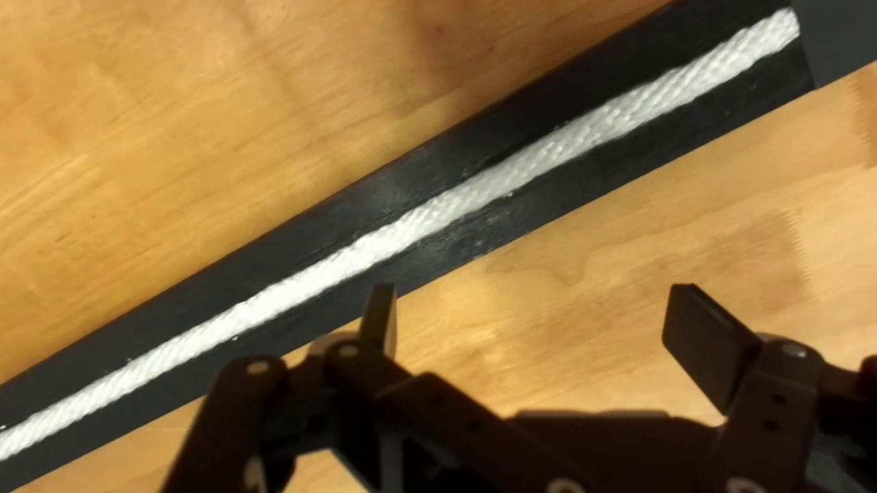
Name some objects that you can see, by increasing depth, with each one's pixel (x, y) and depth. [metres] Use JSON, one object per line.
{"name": "black grooved board", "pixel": [682, 31], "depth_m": 0.232}
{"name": "white braided rope", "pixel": [678, 87], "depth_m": 0.241}

